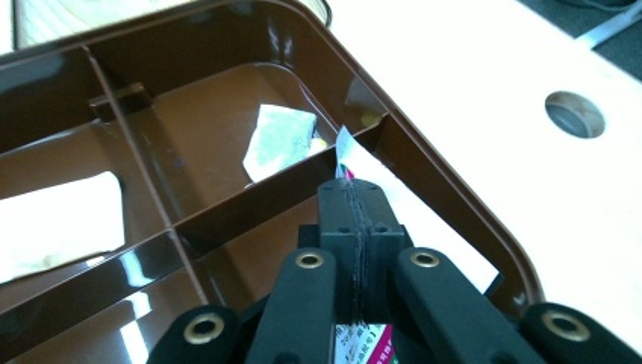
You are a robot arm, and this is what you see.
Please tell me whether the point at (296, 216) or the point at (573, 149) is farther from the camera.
The point at (573, 149).
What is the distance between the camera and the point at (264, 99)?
Roughly 24.3 cm.
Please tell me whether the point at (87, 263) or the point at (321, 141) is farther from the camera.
The point at (321, 141).
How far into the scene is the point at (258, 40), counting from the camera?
Roughly 24.3 cm.
